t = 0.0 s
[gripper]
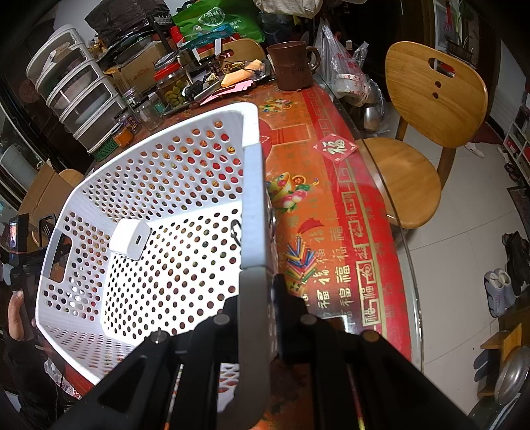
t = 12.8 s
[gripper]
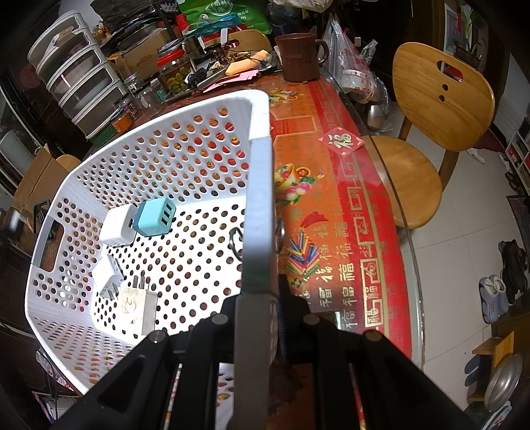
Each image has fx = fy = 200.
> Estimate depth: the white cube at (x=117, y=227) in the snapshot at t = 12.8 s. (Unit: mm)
218
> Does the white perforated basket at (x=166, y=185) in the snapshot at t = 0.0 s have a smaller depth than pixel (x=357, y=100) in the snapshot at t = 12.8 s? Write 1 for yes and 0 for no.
1
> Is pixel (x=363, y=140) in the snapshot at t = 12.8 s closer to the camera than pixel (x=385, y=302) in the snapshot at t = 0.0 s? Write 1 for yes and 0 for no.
0
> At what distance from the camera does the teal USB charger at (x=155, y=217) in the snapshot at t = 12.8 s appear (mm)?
210
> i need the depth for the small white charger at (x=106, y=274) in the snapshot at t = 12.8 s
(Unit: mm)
193
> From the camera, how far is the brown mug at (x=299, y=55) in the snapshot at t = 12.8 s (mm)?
315
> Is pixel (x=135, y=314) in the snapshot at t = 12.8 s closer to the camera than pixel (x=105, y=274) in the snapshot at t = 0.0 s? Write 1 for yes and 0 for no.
1
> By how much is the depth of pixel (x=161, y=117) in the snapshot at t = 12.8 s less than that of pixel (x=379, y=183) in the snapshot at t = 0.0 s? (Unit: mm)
72
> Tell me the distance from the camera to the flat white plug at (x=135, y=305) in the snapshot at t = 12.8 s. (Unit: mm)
170
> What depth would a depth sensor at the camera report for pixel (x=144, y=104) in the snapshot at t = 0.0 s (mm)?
434
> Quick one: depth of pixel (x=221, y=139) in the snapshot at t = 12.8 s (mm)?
166
